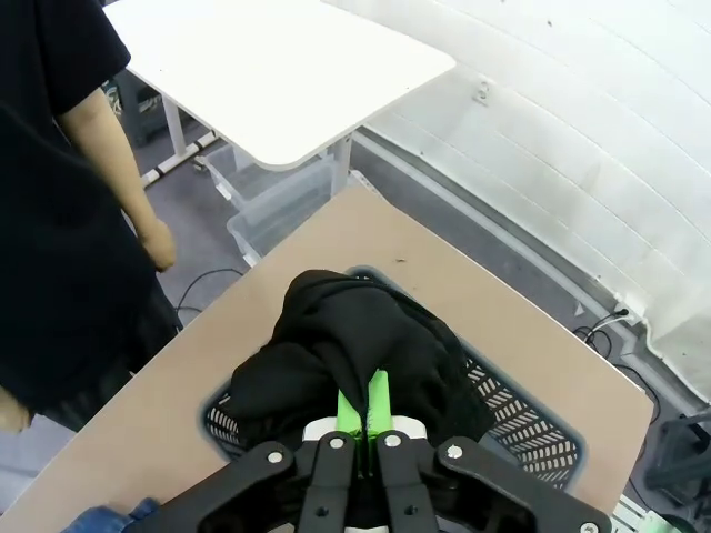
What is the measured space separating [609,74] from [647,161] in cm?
32.2

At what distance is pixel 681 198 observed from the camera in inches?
40.88

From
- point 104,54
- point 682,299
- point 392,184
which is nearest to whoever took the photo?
point 104,54

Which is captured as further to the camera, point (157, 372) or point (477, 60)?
point (477, 60)

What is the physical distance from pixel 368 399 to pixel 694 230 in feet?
5.04

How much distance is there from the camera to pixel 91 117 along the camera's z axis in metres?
0.41

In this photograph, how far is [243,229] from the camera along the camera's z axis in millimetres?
1505

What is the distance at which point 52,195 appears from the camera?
1.200ft

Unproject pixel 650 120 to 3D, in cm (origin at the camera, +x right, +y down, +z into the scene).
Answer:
(95.0, -47.7, 97.8)

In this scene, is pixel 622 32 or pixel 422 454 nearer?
pixel 422 454

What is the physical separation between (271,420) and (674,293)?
1732mm

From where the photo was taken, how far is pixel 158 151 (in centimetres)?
182.7

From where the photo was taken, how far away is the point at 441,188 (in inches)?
71.94

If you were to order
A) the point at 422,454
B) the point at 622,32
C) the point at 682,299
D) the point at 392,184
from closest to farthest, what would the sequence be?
the point at 422,454 → the point at 622,32 → the point at 682,299 → the point at 392,184

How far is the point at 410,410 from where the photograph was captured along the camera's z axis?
0.15 m

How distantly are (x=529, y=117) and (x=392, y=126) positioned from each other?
27.96 inches

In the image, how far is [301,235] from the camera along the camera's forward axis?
0.56 metres

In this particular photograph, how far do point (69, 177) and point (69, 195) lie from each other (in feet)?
0.08

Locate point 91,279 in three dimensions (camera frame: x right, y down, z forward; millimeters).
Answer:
(-350, 14, 457)

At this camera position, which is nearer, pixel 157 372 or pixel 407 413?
pixel 407 413

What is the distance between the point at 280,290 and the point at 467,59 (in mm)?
1265

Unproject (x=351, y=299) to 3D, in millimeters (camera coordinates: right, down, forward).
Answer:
(-1, 12, 162)

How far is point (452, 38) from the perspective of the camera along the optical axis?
1304 millimetres
